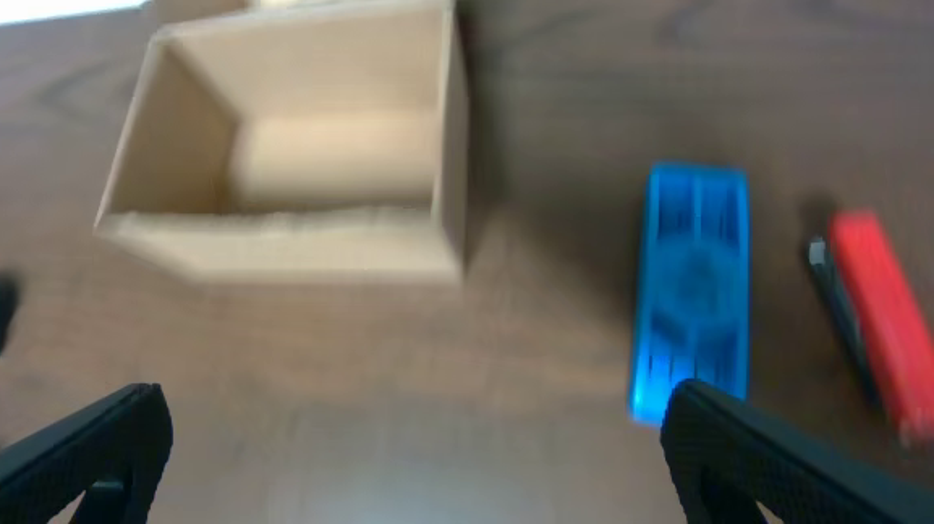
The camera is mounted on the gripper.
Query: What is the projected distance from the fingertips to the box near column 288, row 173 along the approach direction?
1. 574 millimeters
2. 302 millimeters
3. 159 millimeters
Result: 2
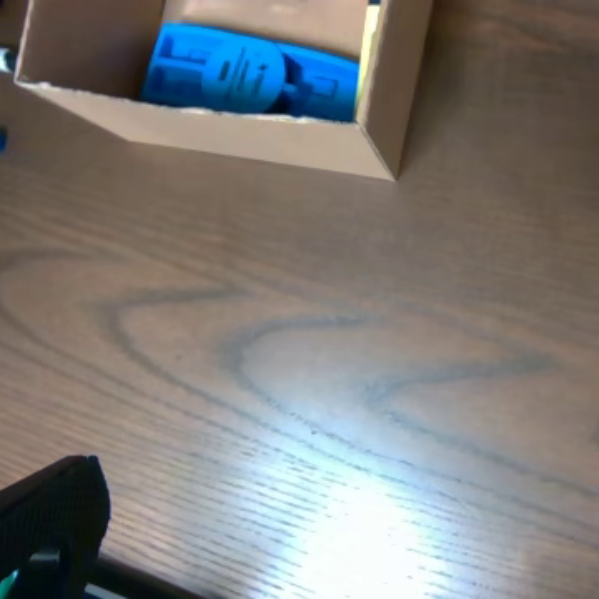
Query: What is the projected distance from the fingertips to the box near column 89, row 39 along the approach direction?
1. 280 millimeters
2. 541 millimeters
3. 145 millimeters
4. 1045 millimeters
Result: 1
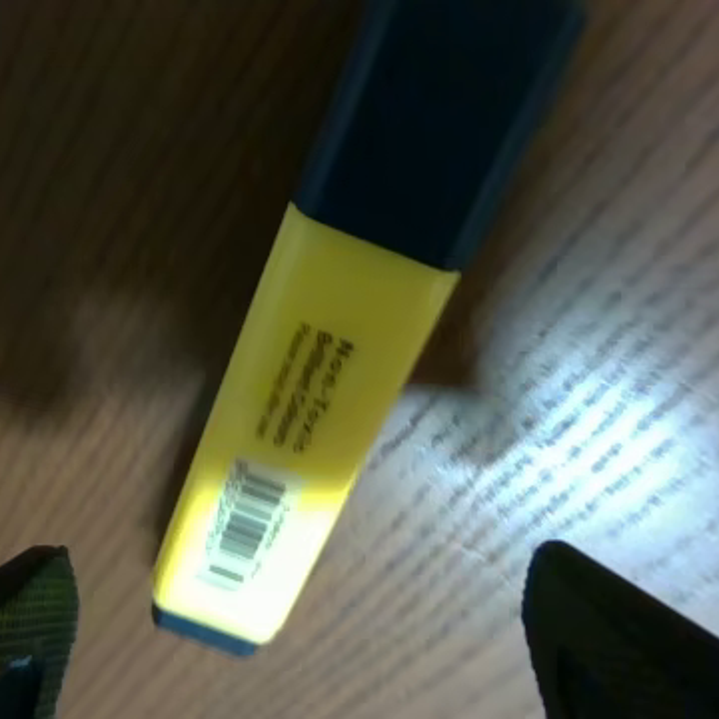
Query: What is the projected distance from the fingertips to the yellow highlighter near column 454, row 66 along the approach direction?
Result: 9 millimeters
